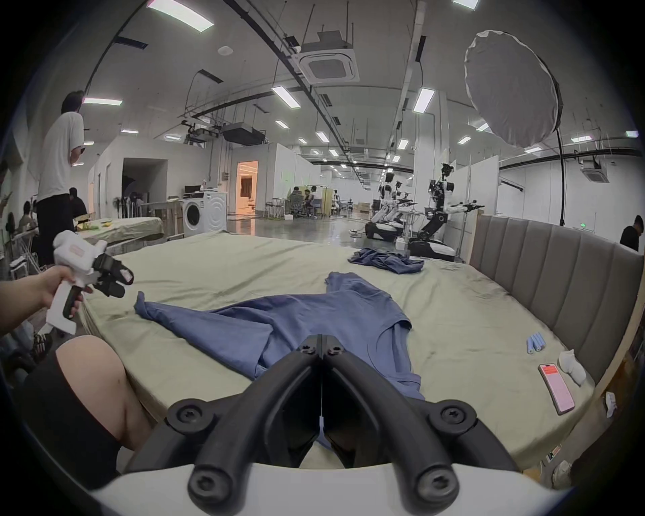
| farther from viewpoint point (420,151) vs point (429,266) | point (420,151) |
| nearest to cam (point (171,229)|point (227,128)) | point (171,229) |
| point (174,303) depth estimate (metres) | 0.397 |
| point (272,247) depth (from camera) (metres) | 1.042 |
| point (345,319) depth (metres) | 0.405 |
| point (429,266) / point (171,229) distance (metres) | 3.984 |
